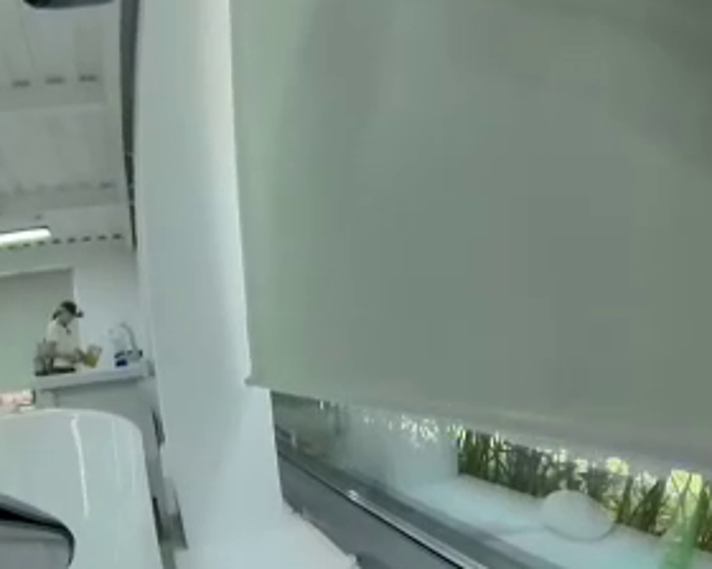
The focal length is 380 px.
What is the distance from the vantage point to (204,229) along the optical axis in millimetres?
779

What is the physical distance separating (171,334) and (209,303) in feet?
0.329

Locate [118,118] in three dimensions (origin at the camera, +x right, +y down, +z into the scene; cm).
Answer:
(-201.6, -158.9, 307.4)

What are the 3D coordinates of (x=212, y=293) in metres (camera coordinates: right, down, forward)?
(-0.293, 0.010, 0.762)

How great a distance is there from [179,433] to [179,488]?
4.86 inches

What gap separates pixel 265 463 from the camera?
2.429 feet

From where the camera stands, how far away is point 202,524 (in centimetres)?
66.2

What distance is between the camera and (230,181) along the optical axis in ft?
2.669

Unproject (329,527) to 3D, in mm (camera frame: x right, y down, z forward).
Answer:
(-43, 456, 625)

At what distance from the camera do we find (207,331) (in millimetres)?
745

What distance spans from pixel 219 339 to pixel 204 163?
0.379 m

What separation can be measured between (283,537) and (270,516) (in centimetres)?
8.6

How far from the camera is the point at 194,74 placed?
82.8 centimetres

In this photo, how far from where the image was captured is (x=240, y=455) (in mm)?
724

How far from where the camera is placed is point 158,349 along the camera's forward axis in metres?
0.703

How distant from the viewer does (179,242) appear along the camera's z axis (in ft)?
2.479
